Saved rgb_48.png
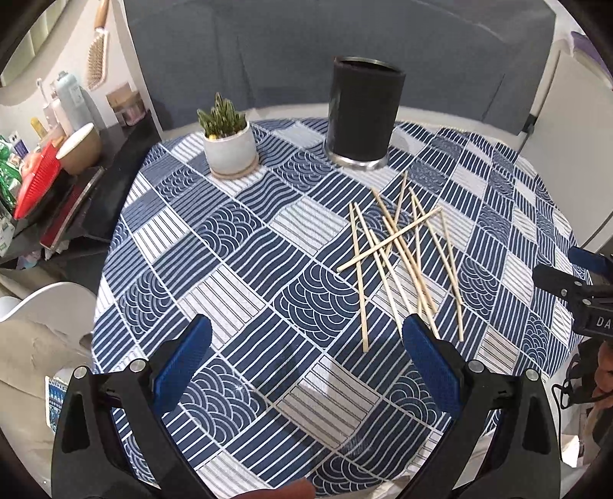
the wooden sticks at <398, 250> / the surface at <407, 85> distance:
0.461 m
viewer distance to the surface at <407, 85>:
0.439 m
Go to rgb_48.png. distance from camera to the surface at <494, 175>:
0.375 m
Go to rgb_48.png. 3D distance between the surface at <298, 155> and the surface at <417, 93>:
0.400 m
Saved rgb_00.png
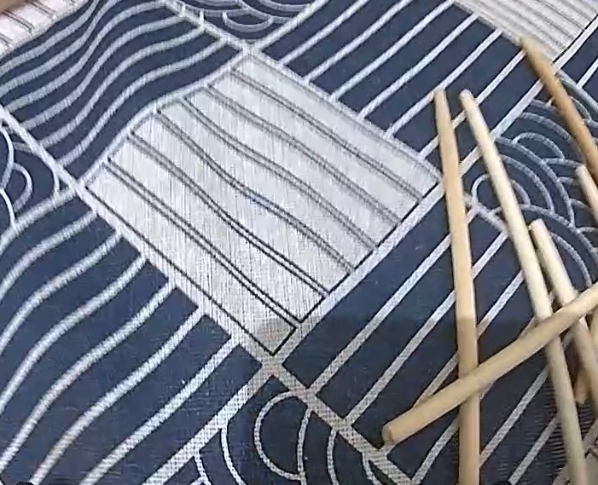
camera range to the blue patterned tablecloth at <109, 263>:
0.131 m
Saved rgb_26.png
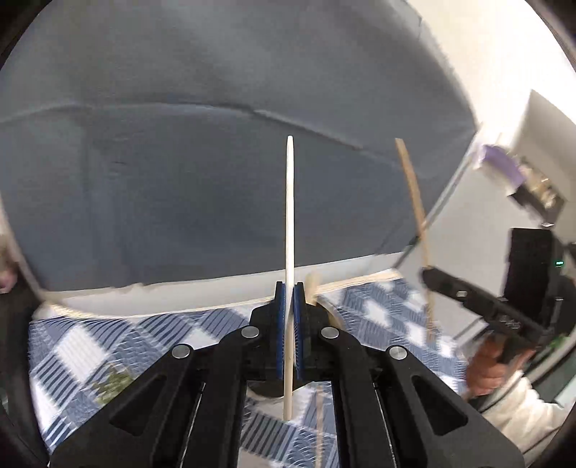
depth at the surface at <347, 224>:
0.498 m
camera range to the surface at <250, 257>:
0.420 m
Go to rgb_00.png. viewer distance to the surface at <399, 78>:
0.163 m
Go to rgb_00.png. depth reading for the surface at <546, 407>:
0.121 m
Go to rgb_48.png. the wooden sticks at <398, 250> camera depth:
0.269 m
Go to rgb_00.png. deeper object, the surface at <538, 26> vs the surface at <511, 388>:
the surface at <538, 26>
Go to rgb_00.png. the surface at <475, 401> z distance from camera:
0.118 m
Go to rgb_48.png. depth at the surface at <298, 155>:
0.363 m
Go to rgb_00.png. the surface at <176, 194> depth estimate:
0.141 m
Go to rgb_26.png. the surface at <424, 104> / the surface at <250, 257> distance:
0.489 m
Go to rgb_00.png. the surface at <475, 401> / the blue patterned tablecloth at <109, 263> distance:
0.099 m
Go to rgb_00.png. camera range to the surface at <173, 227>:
0.136 m
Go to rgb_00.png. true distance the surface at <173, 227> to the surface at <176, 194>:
0.010 m
